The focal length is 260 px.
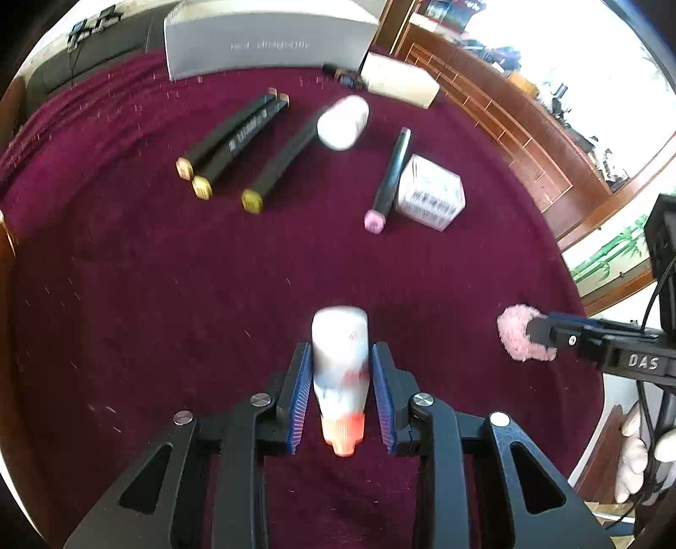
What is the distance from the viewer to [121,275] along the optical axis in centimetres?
12.1

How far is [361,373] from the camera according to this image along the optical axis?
11.1 centimetres

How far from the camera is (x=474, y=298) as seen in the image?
182 millimetres

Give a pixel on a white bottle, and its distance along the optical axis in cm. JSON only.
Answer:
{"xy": [343, 123], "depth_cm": 18.7}

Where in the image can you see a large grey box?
(270, 40)

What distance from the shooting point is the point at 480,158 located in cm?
28.1

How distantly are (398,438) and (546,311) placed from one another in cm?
24.2

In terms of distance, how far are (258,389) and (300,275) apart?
2.75 inches

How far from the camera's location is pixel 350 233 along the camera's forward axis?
17.4 centimetres

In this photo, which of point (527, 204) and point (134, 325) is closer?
point (134, 325)

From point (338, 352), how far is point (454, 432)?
0.06m

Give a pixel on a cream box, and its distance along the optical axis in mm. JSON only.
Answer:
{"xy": [399, 82], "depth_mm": 268}

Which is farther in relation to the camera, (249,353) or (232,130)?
(232,130)

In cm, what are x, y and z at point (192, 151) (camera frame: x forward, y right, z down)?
(15.6, -11.4, -10.4)

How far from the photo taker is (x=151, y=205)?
0.14 metres

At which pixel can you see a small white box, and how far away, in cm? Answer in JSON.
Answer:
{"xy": [430, 192], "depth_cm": 17.2}

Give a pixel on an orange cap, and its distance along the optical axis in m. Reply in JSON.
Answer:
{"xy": [343, 433], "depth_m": 0.105}

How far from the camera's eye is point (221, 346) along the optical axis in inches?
4.96

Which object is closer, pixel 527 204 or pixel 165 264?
pixel 165 264

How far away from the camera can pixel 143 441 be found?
3.57 inches

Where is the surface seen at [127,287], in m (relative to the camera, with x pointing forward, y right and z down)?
(0.120, -0.131, 0.001)

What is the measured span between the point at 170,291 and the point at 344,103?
0.21 meters
